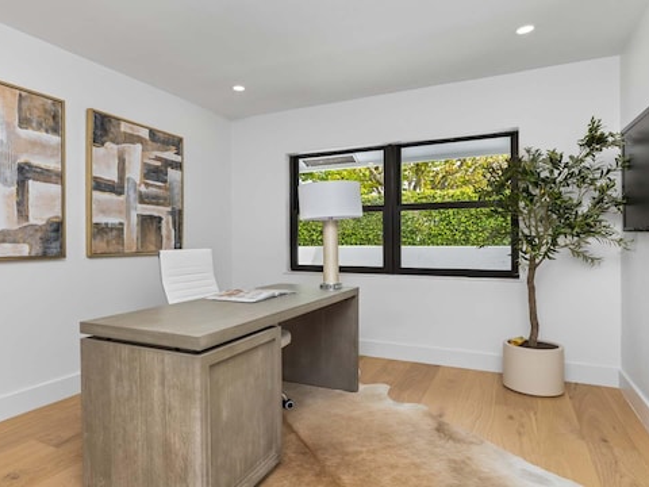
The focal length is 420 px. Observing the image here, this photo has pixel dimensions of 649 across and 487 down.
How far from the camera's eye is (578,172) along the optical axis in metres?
3.01

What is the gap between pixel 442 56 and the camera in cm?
301

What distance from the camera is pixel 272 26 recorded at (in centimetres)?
249

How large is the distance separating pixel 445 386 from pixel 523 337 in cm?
76

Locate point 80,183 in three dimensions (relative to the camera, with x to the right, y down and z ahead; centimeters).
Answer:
(-168, -41, 279)

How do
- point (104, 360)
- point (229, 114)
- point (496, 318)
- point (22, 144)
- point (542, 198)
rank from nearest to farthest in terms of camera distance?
point (104, 360)
point (22, 144)
point (542, 198)
point (496, 318)
point (229, 114)

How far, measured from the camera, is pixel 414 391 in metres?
2.97

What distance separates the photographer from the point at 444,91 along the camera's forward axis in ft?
11.8

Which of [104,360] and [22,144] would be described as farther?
[22,144]

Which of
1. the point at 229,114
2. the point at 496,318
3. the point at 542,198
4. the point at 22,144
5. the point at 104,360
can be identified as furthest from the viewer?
the point at 229,114

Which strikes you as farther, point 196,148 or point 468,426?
point 196,148

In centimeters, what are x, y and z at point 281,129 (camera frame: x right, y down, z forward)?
(-44, -114, 422)

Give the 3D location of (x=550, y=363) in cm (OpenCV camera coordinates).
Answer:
(147, 79, 292)

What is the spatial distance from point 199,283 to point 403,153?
2148 mm

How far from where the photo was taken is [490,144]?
364 centimetres

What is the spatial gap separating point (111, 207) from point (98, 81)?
2.97ft

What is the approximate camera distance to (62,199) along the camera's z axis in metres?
2.65

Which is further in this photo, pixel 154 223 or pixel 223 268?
pixel 223 268

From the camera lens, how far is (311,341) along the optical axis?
3040 millimetres

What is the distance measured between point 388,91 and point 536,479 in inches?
116

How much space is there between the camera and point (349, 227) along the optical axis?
4.09 m

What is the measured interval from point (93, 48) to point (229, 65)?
90cm

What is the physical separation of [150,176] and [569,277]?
3.29 meters
